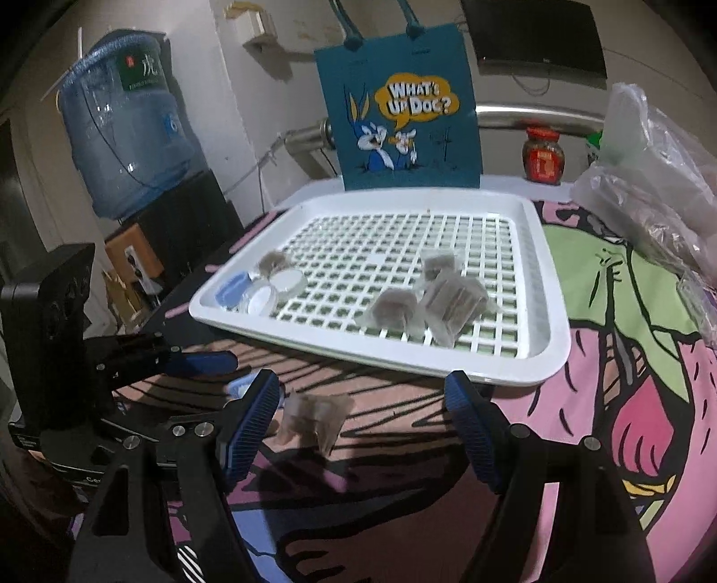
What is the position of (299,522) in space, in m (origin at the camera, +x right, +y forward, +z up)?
(-0.033, 0.111, -0.120)

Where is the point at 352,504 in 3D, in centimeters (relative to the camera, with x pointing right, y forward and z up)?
(-0.4, 11.7, -10.7)

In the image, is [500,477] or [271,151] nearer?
[500,477]

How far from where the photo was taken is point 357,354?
0.495ft

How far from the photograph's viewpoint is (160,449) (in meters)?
0.061

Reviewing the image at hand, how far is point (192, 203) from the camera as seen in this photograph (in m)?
0.454

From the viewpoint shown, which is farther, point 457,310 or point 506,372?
point 457,310

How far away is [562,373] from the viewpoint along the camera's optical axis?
0.141 meters

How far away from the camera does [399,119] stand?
15.50 inches

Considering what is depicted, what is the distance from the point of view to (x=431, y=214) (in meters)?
0.318

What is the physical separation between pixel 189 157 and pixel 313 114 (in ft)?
1.230

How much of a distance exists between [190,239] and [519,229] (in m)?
0.550

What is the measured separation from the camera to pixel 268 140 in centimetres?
51.1

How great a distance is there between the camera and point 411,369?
5.52 inches

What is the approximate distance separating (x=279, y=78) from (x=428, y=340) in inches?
27.30

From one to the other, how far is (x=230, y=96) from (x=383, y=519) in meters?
0.663

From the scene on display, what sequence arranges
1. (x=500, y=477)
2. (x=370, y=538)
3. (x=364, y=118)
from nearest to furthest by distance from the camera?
(x=500, y=477) → (x=370, y=538) → (x=364, y=118)

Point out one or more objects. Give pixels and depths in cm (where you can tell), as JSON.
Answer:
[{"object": "packet", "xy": [314, 419], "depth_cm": 14.3}, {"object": "printed cloth", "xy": [628, 314]}]
